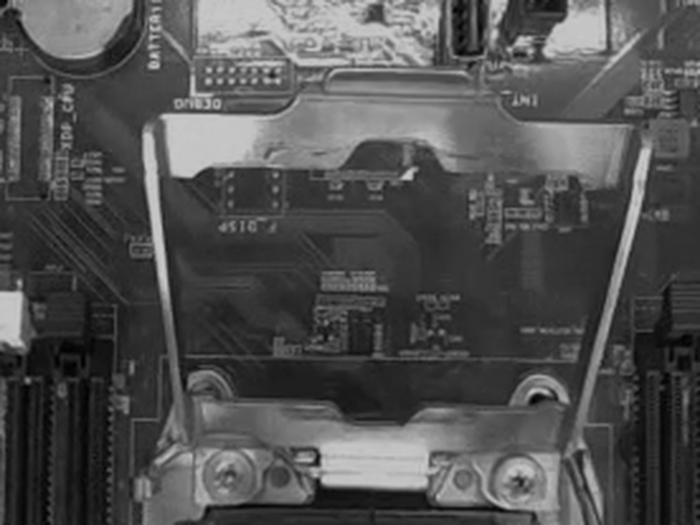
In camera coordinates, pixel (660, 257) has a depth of 0.171 m.
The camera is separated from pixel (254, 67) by 0.173 m.
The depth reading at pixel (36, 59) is 0.173 m.
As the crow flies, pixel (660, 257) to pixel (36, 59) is 0.112 m.
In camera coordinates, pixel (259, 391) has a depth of 0.168 m.
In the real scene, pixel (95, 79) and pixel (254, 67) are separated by 0.028 m, point to point.
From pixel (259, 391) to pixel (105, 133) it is 0.052 m.
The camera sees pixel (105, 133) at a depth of 0.172 m.
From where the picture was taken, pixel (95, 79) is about 0.173 m away.
